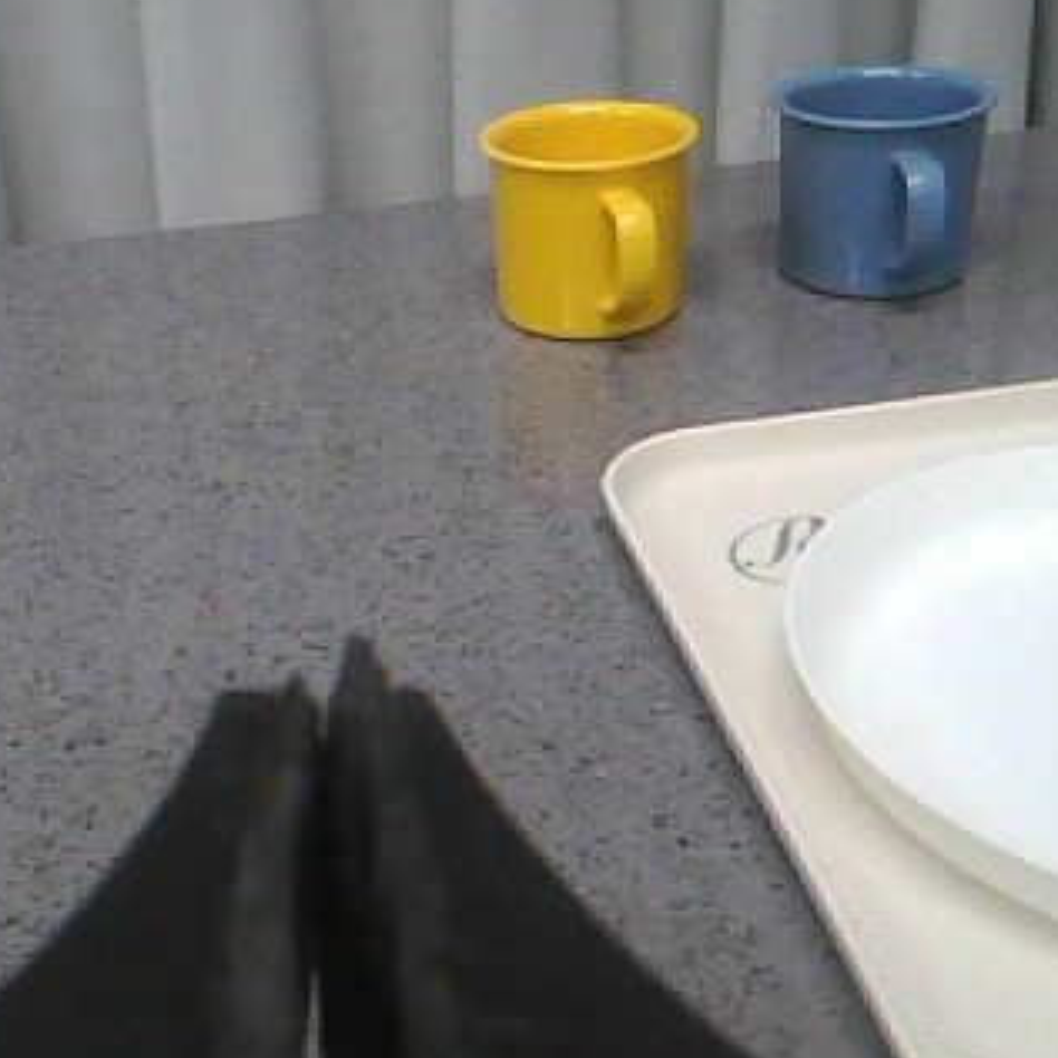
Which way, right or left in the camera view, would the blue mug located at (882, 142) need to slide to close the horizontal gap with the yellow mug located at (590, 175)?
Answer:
left
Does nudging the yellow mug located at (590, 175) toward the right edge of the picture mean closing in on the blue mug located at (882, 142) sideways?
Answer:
yes
